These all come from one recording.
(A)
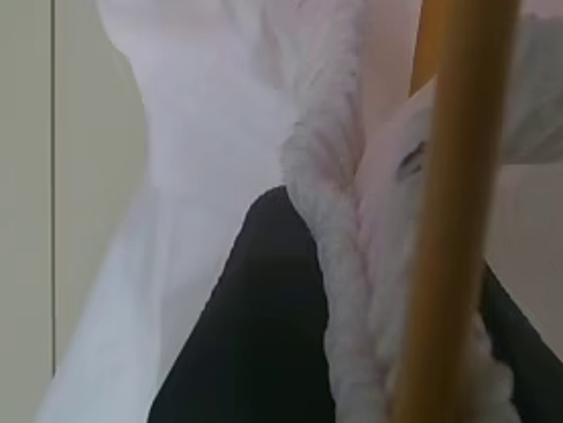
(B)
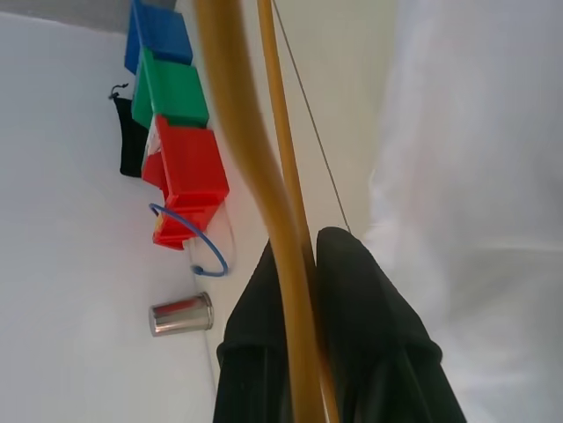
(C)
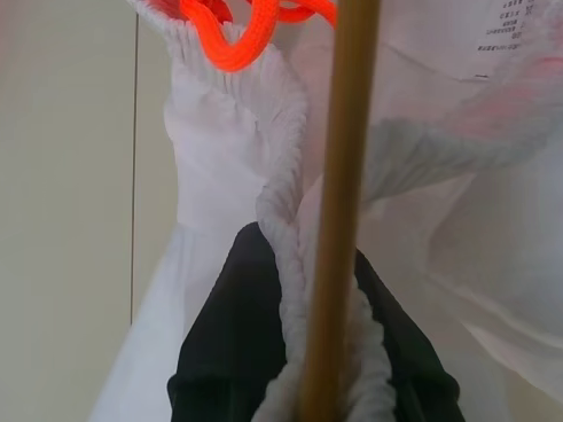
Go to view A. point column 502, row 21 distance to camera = 2.5 inches
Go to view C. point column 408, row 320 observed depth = 2.9 inches
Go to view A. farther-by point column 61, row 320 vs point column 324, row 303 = 6.6 inches
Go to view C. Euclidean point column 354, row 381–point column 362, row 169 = 1.3 inches
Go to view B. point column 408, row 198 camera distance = 6.9 inches
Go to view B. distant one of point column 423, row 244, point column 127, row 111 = point column 127, row 111
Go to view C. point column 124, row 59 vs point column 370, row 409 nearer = point column 370, row 409
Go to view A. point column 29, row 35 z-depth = 10.2 inches
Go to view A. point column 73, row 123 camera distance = 9.6 inches
